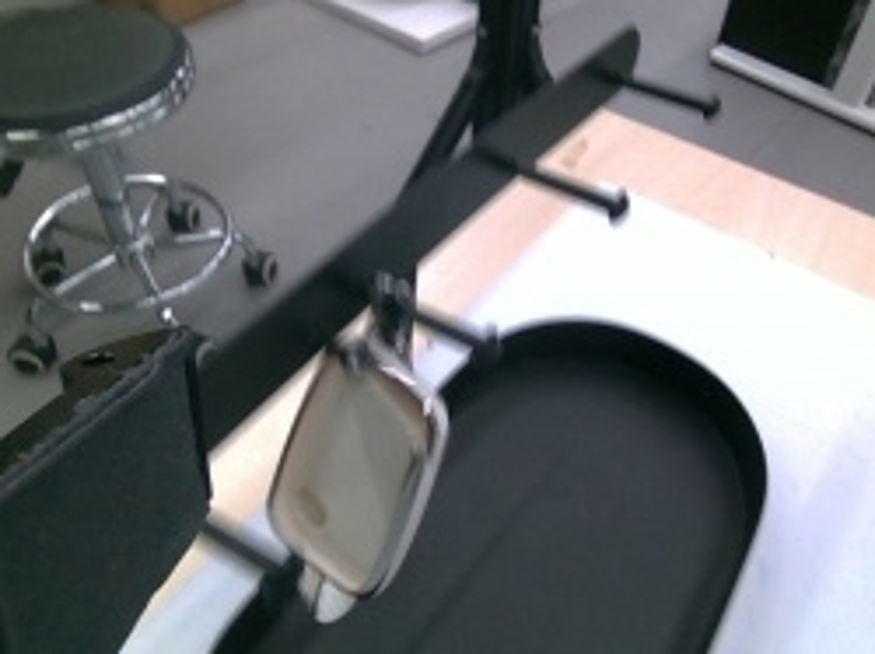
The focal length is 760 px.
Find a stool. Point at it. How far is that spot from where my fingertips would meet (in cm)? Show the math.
Where the fingertips would meet: at (555, 368), depth ~ 11.4 cm
Stool: at (75, 75), depth ~ 93.9 cm
Forward = object depth - fingertip depth = 93.9 - 11.4 = 82.5 cm
Right of the fingertips ~ -52.6 cm
Down from the fingertips ~ -31.0 cm
Total distance = sqrt(forward**2 + right**2 + down**2) = sqrt(82.5**2 + (-52.6)**2 + (-31.0)**2) = 102.6 cm
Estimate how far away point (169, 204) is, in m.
1.34
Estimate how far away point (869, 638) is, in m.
0.32
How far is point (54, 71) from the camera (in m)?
0.94
